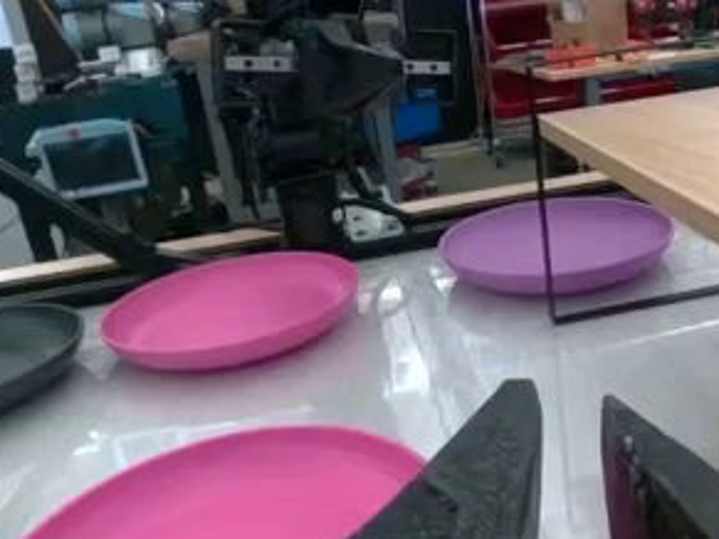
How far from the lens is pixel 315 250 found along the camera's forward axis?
0.73m

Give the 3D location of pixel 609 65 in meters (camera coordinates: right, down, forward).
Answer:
(0.884, -0.722, 2.737)

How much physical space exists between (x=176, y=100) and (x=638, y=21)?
176.8 cm

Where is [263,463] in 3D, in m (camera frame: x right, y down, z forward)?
(-0.046, 0.095, 0.405)

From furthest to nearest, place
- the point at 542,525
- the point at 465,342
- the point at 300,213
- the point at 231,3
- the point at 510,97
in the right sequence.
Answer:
1. the point at 510,97
2. the point at 300,213
3. the point at 231,3
4. the point at 465,342
5. the point at 542,525

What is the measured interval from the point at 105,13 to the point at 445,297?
2.21 meters

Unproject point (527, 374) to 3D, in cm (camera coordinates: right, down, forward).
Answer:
(10.2, 6.3, 47.5)

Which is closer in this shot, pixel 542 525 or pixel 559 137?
pixel 542 525

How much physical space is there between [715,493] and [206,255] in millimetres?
719

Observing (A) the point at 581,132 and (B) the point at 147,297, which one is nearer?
(A) the point at 581,132

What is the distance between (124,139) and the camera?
249.1cm

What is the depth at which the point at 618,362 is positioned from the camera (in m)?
0.47

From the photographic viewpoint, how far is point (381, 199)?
30.02 inches

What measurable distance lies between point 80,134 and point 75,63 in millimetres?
348

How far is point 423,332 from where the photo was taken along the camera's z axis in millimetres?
554

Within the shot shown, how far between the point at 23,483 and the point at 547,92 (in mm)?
2818

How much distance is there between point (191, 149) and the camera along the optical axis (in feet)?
8.74

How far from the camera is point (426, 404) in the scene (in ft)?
1.53

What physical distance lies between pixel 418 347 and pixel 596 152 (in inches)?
7.89

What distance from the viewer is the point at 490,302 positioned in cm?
57.6

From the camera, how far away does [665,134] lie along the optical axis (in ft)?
1.29

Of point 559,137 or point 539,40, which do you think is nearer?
point 559,137

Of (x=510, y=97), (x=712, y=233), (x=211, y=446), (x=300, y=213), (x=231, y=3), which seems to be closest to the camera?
(x=712, y=233)
